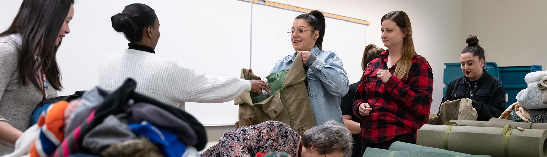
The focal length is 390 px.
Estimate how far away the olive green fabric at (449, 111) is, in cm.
278.7
